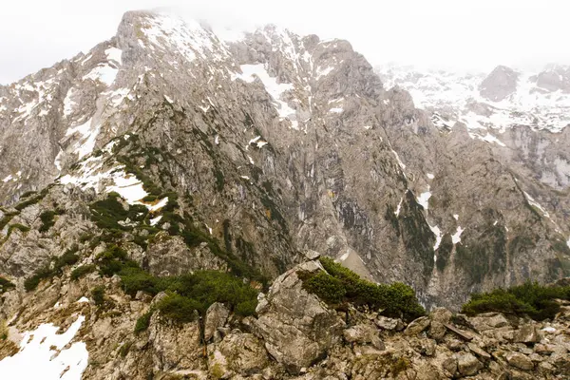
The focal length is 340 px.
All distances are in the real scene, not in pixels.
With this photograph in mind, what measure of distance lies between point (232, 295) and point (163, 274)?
20.2 metres

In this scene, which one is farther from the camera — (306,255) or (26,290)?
(26,290)

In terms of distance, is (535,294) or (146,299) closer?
(535,294)

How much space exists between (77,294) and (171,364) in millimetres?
13666

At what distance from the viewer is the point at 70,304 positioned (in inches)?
997

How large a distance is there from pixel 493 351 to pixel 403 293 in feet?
15.4

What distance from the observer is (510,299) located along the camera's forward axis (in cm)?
1841

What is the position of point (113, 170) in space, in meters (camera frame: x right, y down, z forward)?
(-38.06, -4.32, 74.88)

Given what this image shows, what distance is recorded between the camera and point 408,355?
14.9 meters

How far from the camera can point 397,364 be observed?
14391mm

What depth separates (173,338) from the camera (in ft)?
59.0

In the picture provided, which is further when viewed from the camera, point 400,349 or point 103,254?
point 103,254

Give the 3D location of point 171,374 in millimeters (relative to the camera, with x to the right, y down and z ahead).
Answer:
(-5548, 9030, 16484)

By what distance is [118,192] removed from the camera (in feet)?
211

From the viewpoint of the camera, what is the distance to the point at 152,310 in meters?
20.4

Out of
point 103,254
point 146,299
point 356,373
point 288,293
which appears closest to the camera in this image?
point 356,373

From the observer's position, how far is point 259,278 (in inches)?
2415

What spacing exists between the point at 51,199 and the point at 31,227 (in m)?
9.49

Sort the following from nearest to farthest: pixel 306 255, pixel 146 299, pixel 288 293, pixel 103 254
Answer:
1. pixel 288 293
2. pixel 306 255
3. pixel 146 299
4. pixel 103 254

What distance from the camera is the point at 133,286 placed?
84.0ft

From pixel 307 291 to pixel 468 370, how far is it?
759cm

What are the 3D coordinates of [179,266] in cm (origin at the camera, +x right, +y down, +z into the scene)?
(-1280, 924, 4075)

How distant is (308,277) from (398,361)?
5722mm
